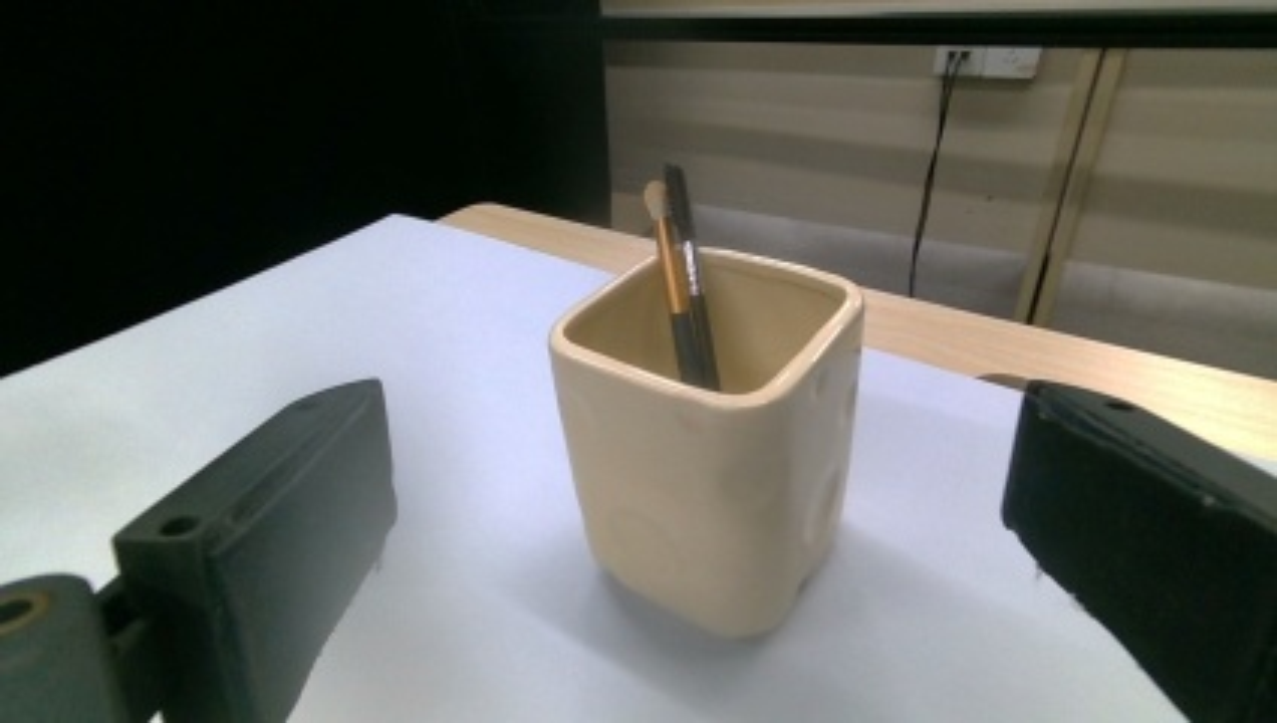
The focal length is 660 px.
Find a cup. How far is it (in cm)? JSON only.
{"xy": [709, 453], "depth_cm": 17.8}
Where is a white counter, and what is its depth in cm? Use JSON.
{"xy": [227, 375], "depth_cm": 41.5}
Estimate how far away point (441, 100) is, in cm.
109.8
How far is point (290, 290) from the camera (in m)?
0.512
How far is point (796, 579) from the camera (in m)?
0.225
